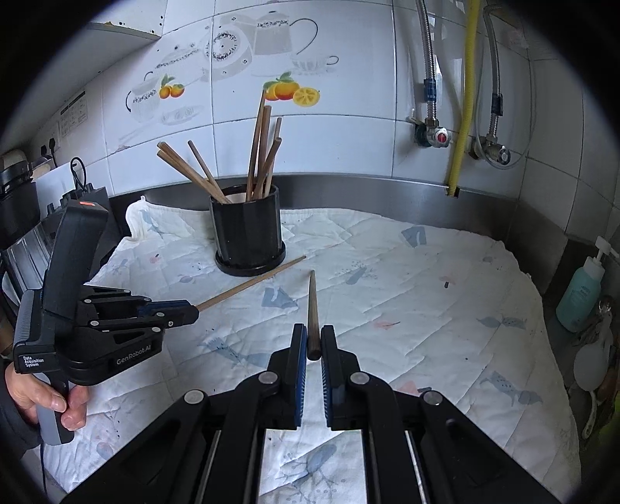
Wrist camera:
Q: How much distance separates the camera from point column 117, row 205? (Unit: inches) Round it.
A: 16in
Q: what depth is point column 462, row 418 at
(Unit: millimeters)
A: 46mm
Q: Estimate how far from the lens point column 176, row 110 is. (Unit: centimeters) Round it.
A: 34cm
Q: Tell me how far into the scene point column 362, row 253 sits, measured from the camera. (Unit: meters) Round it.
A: 0.38m
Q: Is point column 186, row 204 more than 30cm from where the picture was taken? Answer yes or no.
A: yes
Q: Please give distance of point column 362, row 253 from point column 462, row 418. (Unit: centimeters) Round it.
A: 34cm
